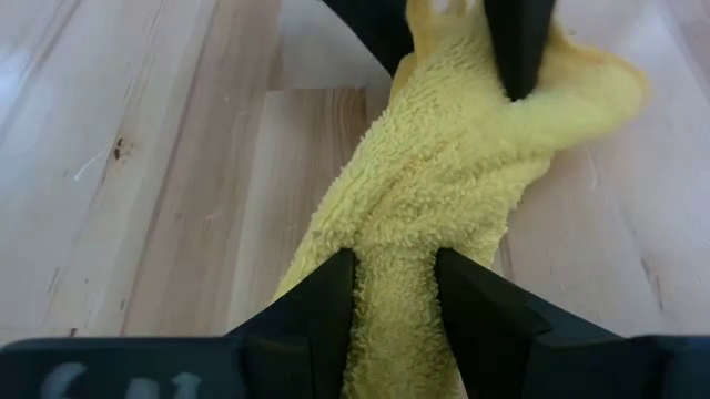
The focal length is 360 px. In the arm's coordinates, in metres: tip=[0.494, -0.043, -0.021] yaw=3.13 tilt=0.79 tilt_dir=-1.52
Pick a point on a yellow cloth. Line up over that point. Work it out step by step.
Yellow cloth: at (457, 147)
Spot straight below the gripper: (391, 266)
Gap right in the picture ≈ 0.020 m
Gap up in the picture ≈ 0.029 m
Picture right, in the arm's axes = (cos(yaw), sin(yaw)) = (cos(3.13), sin(3.13)) = (-1.000, 0.012)
Picture up, in the arm's axes = (-sin(yaw), cos(yaw)) = (-0.012, -1.000)
Move = gap right × picture right + gap up × picture up = 0.020 × (-1.000, 0.012) + 0.029 × (-0.012, -1.000) = (-0.020, -0.029) m
New position = tip + move = (0.494, -0.043) + (-0.020, -0.029) = (0.474, -0.072) m
Distance to move = √((-0.020)² + (-0.029)²) = 0.035 m
Lined up before the move (within 0.02 m)? 0.035 ≥ 0.02, so no
